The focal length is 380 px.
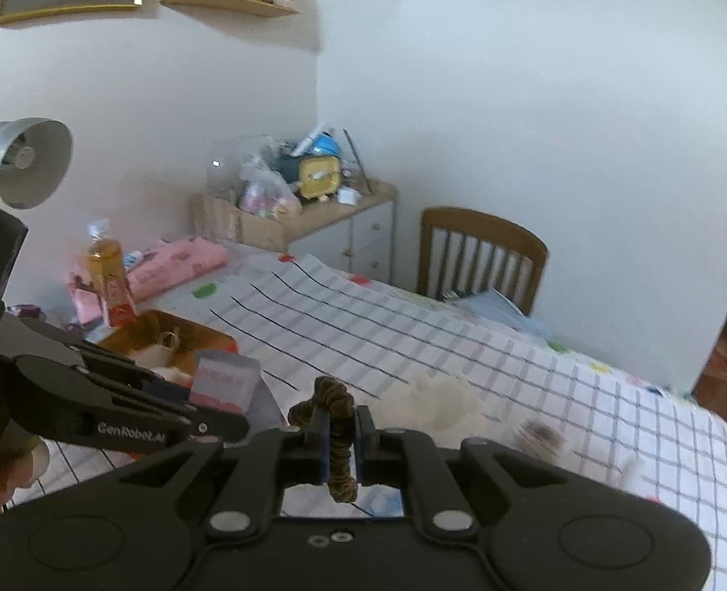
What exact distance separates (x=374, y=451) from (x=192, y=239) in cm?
88.2

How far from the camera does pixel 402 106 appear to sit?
118.3cm

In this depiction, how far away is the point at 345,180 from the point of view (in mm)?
1277

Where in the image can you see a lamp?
(29, 162)

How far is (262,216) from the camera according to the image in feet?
3.039

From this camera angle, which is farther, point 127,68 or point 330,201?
point 330,201

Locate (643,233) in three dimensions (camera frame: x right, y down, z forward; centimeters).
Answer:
(87.4, -21.0, 92.8)

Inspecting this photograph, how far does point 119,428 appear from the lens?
0.123 m

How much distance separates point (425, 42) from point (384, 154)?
44.3cm

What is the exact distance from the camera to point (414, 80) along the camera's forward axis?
1.121 m

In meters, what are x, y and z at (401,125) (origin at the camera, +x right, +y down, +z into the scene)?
(0.136, -0.590, 1.216)

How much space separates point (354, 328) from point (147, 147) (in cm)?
72.5

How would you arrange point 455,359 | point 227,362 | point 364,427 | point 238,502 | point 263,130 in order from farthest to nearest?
point 263,130
point 455,359
point 227,362
point 364,427
point 238,502

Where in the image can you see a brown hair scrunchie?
(336, 436)

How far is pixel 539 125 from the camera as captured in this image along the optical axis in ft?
3.239

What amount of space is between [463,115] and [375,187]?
16.14 inches

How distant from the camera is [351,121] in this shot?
129.4cm

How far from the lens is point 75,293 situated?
60.4 cm

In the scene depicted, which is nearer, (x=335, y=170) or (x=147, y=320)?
(x=147, y=320)
